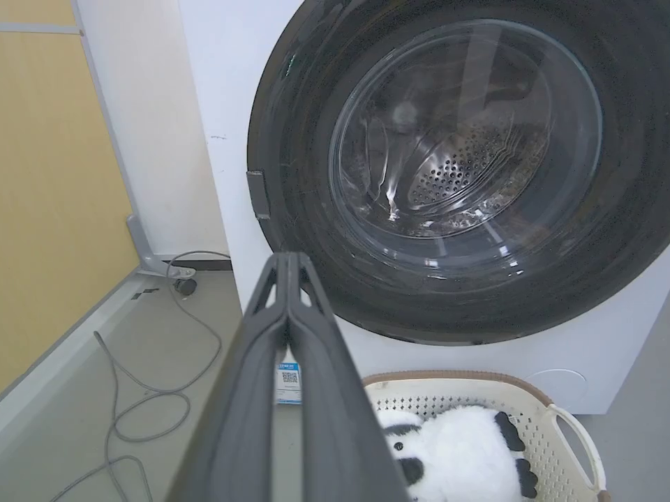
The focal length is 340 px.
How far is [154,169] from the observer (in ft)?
3.31

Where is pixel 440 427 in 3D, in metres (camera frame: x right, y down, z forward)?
(0.150, 0.256, 0.516)

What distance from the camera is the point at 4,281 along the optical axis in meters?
0.65

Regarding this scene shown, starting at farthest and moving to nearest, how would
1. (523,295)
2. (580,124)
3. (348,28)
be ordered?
(523,295), (580,124), (348,28)

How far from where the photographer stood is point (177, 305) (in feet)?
3.33

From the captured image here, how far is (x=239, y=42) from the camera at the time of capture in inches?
14.07

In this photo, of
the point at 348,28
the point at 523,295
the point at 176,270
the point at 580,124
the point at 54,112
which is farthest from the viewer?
the point at 176,270

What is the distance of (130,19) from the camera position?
31.98 inches

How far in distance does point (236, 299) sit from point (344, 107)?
0.77 meters

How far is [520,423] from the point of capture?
541mm

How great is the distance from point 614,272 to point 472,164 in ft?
0.69

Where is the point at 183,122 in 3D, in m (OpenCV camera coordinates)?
(-0.442, -0.377, 0.942)

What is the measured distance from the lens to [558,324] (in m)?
0.48

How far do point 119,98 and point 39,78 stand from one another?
222mm

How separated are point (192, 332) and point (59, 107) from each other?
0.67 metres

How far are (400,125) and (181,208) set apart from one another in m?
0.87

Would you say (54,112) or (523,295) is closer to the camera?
(523,295)

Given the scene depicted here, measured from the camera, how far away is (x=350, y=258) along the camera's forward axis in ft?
1.58

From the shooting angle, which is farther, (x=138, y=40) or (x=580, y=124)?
(x=138, y=40)

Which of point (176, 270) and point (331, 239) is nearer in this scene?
point (331, 239)

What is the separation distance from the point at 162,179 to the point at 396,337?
0.89 meters

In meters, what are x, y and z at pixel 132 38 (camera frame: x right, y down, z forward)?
(-0.544, -0.574, 0.833)

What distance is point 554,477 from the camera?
468 millimetres
